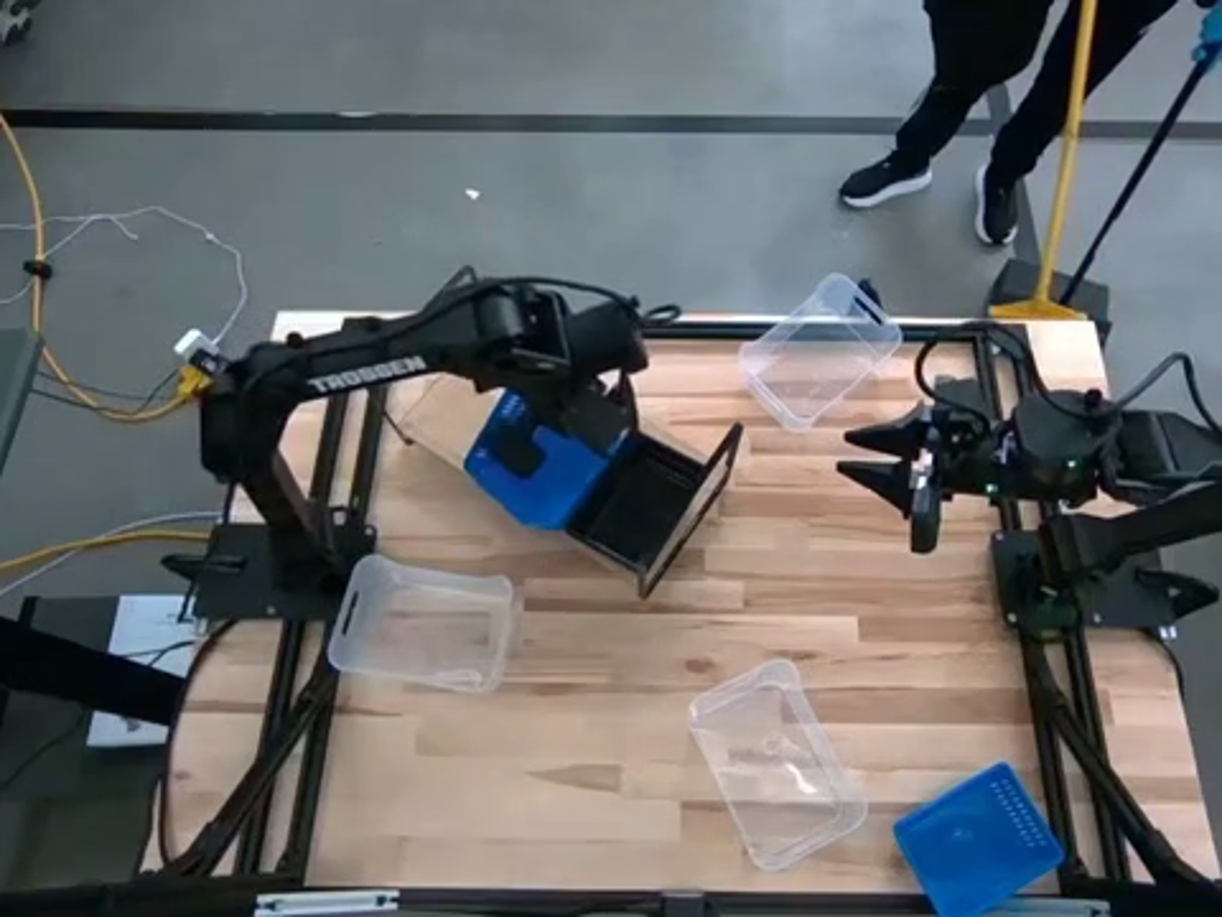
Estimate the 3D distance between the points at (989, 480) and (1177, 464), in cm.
14.4
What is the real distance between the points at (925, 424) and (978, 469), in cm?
7.3
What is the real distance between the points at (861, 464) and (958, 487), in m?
0.086
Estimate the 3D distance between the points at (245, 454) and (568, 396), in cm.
28.4
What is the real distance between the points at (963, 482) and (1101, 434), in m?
0.129
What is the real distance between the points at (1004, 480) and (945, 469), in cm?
4.8
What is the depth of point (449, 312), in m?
0.656
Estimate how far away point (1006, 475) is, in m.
0.692
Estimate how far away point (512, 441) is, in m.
0.817
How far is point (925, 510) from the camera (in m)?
0.664
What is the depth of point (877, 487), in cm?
74.4
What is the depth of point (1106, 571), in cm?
89.5
